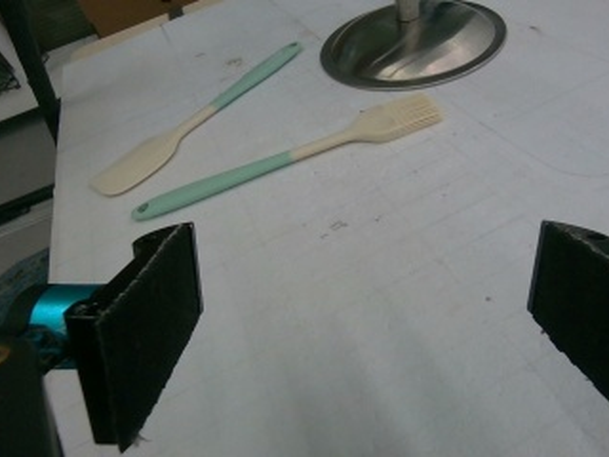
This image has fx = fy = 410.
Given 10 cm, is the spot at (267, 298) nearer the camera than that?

nope

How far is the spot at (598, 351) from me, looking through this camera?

roughly 0.08 m

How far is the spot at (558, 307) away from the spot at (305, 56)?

roughly 0.33 m

